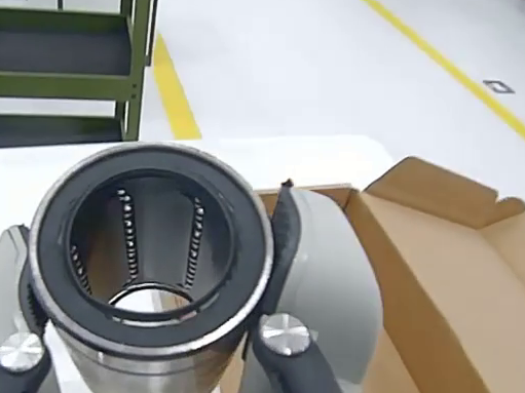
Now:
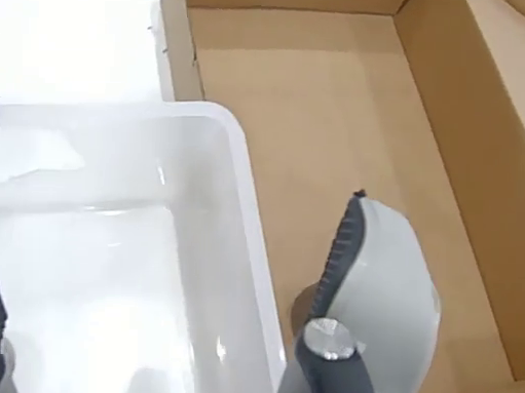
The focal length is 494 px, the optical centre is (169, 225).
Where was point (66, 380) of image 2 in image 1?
out of view
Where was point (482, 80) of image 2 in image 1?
[405, 274]
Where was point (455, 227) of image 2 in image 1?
out of view
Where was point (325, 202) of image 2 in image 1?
hidden
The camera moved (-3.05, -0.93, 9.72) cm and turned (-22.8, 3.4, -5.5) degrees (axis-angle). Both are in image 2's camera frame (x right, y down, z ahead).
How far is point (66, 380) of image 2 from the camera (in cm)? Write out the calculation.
In image 1: out of view, so can't triangulate
Depth ≈ 27.3 cm
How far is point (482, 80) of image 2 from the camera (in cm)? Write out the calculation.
In image 1: (405, 274)
Lens distortion: too large to triangulate
Depth ≈ 33.2 cm
